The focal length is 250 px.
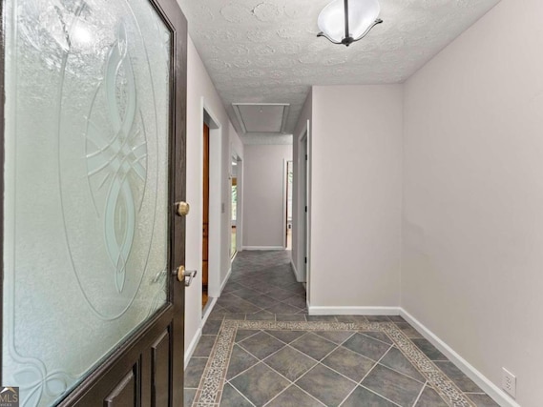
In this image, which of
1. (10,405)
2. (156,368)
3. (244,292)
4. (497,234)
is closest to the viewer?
(10,405)

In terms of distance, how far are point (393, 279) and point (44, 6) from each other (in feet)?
10.1

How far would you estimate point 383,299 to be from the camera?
2712 mm

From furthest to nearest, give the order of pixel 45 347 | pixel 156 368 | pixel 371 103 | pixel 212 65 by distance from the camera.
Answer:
pixel 371 103, pixel 212 65, pixel 156 368, pixel 45 347

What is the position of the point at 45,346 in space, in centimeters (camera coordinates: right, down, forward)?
(-50, 32, 54)

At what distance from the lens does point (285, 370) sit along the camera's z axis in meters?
1.81

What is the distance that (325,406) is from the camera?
1.50 m

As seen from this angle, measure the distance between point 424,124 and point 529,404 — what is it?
2.01 meters

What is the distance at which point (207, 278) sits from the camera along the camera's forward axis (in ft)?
10.4

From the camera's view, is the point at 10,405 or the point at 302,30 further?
the point at 302,30

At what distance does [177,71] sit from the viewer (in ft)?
3.48

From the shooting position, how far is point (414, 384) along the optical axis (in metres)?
1.70

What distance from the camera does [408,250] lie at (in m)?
2.55

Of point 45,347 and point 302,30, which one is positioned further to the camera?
point 302,30

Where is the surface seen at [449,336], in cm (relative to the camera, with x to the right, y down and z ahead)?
(137, 103, 198)

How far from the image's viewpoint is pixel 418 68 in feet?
7.73

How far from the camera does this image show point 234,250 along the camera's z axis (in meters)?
5.79

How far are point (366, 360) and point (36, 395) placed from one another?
2.03 meters

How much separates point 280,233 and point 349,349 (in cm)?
392

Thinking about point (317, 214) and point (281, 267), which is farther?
point (281, 267)

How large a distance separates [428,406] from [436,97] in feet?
7.30

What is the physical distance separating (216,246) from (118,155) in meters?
2.34

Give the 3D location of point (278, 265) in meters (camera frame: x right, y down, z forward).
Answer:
(0.11, 1.14, 4.63)
